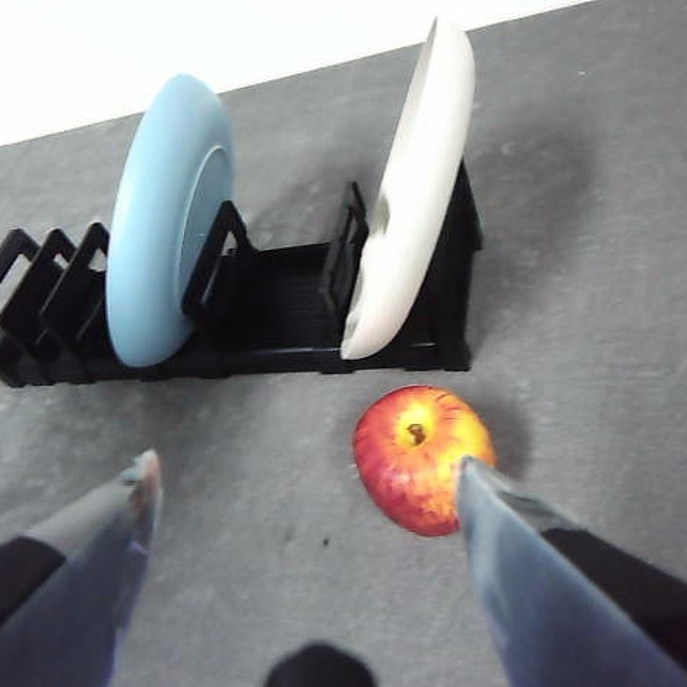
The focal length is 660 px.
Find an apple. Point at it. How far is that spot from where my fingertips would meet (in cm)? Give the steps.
Where the fingertips would meet: at (309, 475), depth ≈ 13.4 cm
Apple: at (423, 458), depth ≈ 31.6 cm
Ahead = object depth - fingertip depth = 31.6 - 13.4 = 18.2 cm
Right of the fingertips ≈ 5.5 cm
Down from the fingertips ≈ 2.7 cm
Total distance = √(ahead² + right² + down²) = √(18.2² + 5.5² + 2.7²) = 19.2 cm
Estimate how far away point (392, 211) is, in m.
0.302
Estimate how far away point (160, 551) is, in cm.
41.6
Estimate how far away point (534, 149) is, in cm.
51.1
